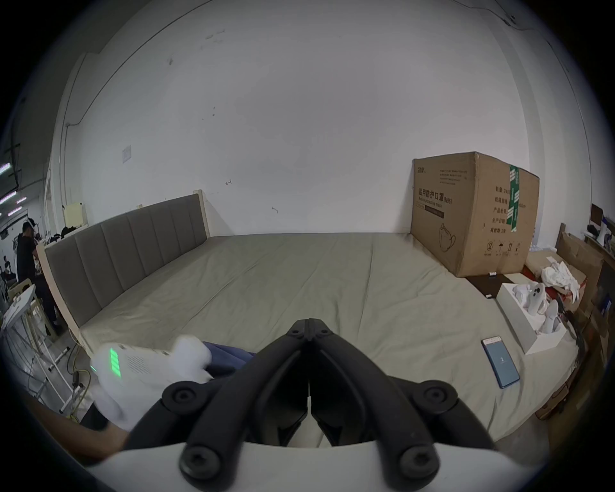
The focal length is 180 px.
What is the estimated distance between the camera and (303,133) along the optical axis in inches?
39.38

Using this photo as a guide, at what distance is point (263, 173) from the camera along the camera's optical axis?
3.697 ft

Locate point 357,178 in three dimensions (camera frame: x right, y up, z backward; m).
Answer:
(0.313, 0.424, -1.065)

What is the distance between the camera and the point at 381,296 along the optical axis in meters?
0.534

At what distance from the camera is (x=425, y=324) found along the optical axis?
1.294 feet

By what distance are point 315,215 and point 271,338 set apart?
902 mm

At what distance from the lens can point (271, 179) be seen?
3.725 feet

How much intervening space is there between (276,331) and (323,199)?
0.900 meters

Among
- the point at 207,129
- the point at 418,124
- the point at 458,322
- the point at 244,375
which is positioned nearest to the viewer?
the point at 244,375

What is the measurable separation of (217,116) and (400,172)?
1332mm

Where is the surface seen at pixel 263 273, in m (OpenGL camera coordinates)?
(-0.182, -0.111, -0.728)

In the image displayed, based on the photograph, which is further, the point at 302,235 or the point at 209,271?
the point at 302,235

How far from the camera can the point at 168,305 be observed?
0.512 metres

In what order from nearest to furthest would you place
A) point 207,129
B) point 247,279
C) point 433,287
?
1. point 433,287
2. point 247,279
3. point 207,129

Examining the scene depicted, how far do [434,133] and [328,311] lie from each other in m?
1.264

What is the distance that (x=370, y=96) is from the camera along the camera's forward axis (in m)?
0.845

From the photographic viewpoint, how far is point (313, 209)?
117.6 cm

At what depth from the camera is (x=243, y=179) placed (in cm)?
115.6

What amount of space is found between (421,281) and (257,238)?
0.981 m

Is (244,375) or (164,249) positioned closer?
(244,375)

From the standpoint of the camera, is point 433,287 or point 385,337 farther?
point 433,287

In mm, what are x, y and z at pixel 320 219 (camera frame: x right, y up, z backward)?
(89, 176, -1194)

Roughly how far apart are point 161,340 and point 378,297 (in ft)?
2.200
